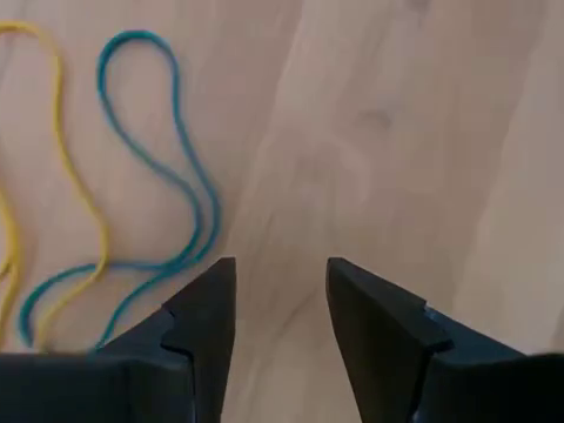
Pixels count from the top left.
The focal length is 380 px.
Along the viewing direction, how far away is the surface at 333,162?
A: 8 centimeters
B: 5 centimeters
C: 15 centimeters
C
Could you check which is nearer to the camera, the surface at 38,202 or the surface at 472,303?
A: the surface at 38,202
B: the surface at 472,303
A
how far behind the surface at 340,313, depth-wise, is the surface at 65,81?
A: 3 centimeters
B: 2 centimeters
A
